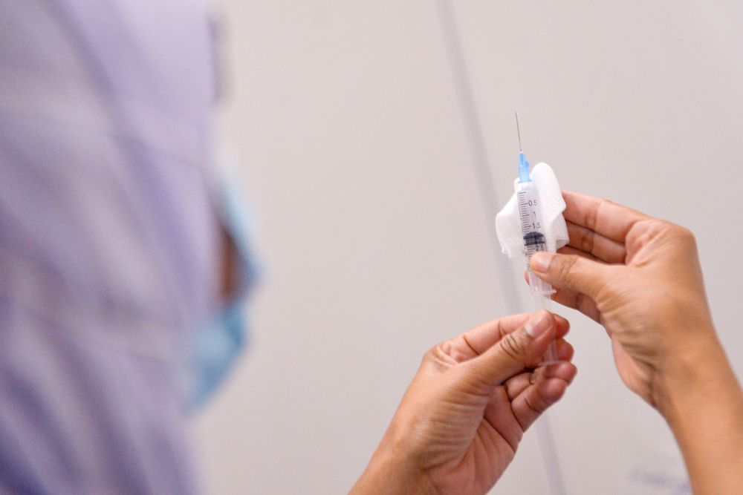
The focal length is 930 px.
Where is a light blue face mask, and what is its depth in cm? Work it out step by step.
Pixel: (230, 318)
Opposite edges: (201, 405), (237, 194)
Size in pixels = √((237 - 201)² + (405 - 194)²) = 214 px
Real size ≈ 10.4 cm
Distance = focal length × real size / size in pixels = 930 × 10.4 / 214 = 45.2 cm
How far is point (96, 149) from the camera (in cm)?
36.4
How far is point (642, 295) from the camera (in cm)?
58.4
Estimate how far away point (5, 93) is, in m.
0.359
